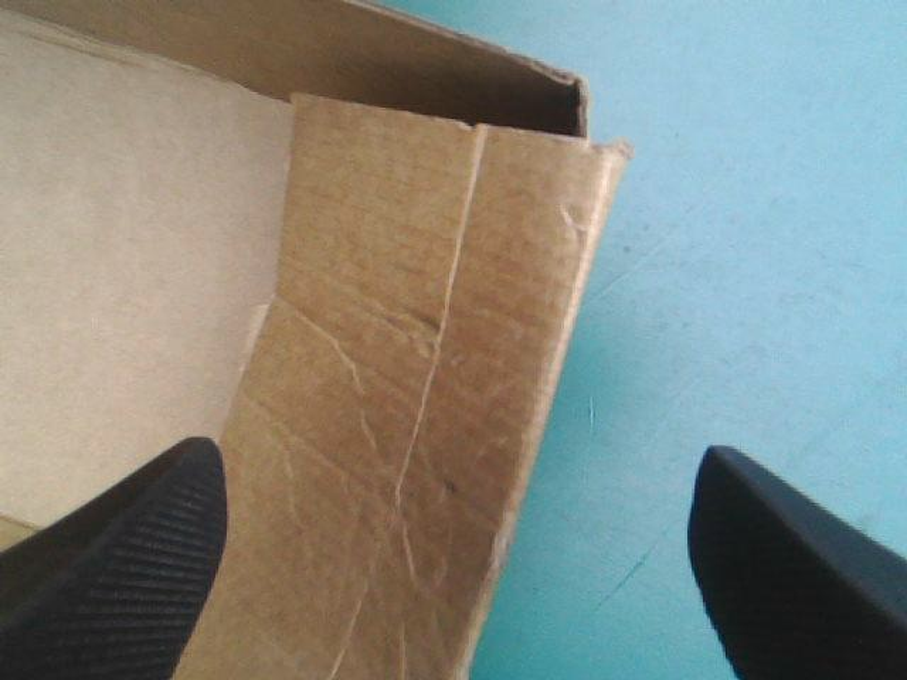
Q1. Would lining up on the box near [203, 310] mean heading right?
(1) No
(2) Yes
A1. 1

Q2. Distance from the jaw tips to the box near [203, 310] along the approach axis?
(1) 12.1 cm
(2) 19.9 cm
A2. 1

